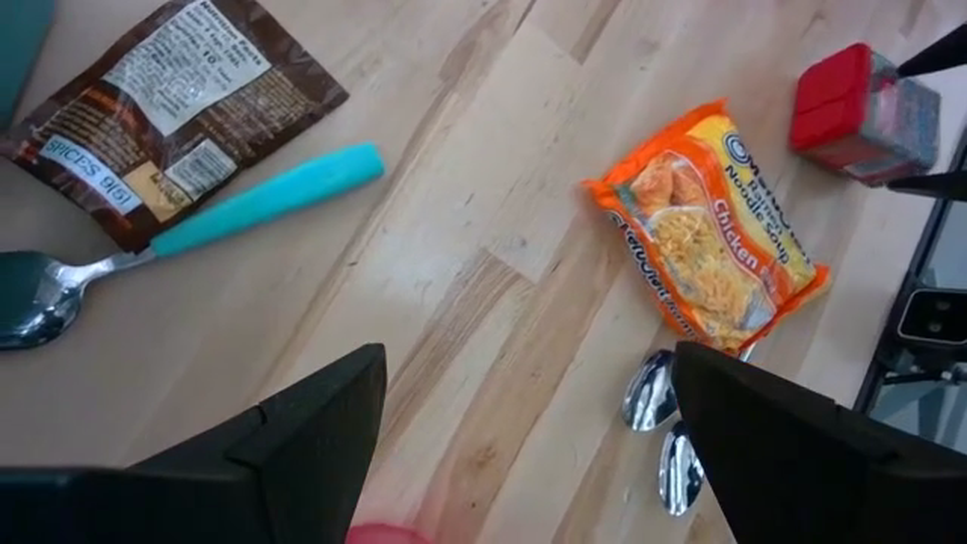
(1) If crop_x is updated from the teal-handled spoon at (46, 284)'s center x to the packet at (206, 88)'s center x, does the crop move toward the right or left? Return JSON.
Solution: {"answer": "right"}
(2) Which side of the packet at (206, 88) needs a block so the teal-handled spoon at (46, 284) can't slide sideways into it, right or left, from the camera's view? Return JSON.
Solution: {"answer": "left"}
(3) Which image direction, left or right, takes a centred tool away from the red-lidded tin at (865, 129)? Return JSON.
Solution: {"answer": "left"}
